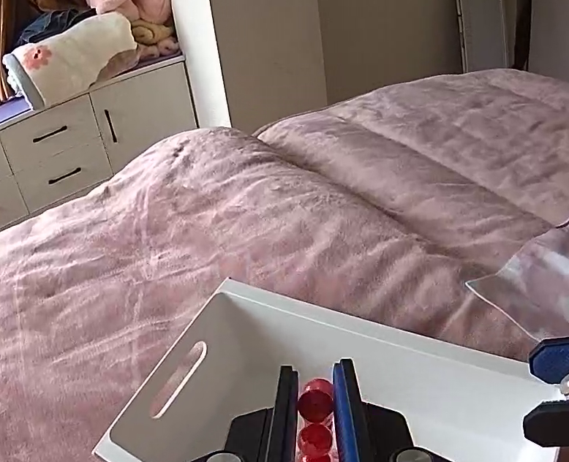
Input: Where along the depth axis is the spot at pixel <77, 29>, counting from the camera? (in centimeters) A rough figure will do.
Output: 132 cm.
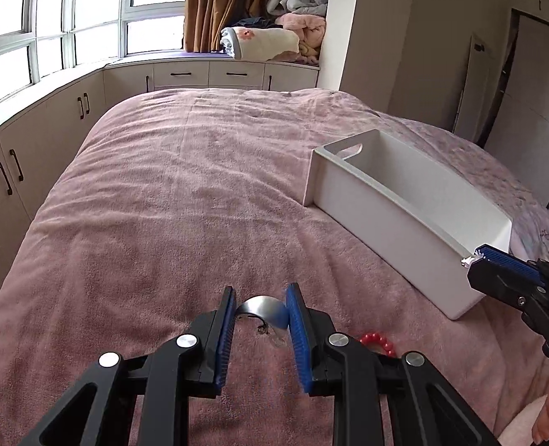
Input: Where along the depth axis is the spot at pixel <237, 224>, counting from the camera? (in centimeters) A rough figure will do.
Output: 32 cm.
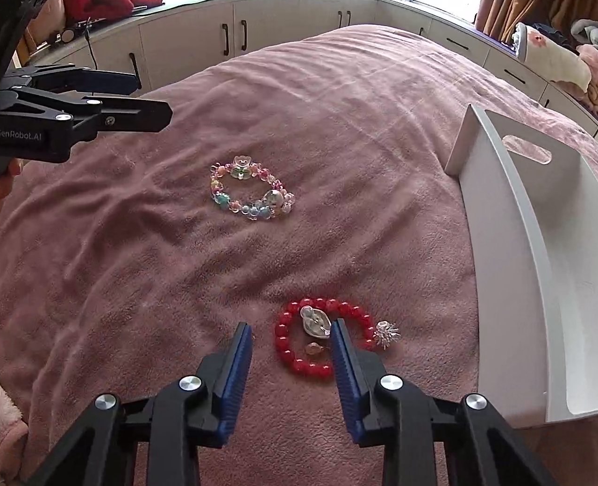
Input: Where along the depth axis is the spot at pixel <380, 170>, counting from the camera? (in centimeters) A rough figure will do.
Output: 28 cm.
